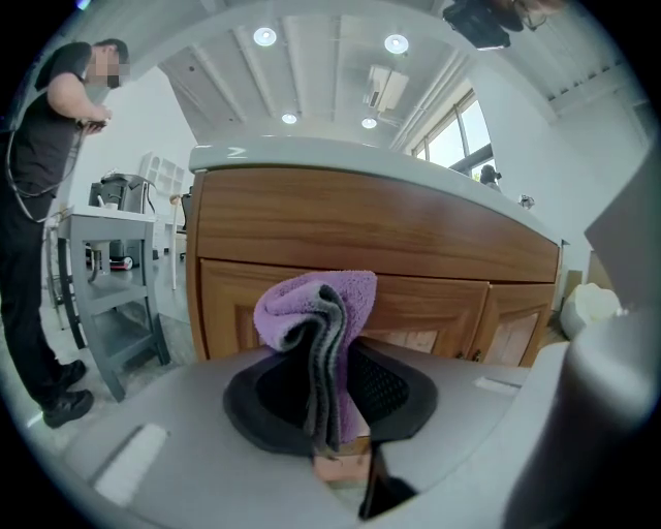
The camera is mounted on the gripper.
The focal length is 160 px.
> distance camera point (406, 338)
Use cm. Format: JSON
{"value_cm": 12.2}
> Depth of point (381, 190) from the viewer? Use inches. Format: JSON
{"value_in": 4.1}
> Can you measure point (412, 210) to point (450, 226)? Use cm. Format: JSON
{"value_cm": 3.9}
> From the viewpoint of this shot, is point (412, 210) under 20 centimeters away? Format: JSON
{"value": true}
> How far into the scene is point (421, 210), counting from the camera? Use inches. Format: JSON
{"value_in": 4.2}
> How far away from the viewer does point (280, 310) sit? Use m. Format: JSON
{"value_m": 0.083}
